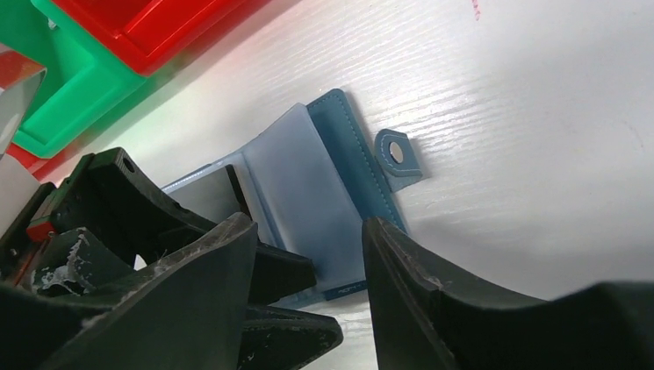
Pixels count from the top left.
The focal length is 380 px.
Find the distance between the spot at (624, 167) and the camera.
1) 0.081 meters 2) 0.311 meters 3) 0.158 meters
3)

Let me know the depth of the spot at (81, 218).
1) 0.085 meters 2) 0.140 meters
2)

Could you tell me how far apart the spot at (624, 167) and the spot at (36, 112) really are?
1) 0.339 meters 2) 0.196 meters
1)

I want to know how far the spot at (403, 302) is from the camera.
1) 0.150 meters 2) 0.090 meters 3) 0.249 meters
2)

From where this photo was taken, how far away is the spot at (489, 13)?
1) 0.079 meters 2) 0.176 meters 3) 0.118 meters
2)

I'd like the distance from the camera to the spot at (36, 112).
1) 0.152 meters 2) 0.251 meters
2)

Estimate depth: the spot at (420, 101).
1) 0.191 meters 2) 0.052 meters 3) 0.099 meters
1)

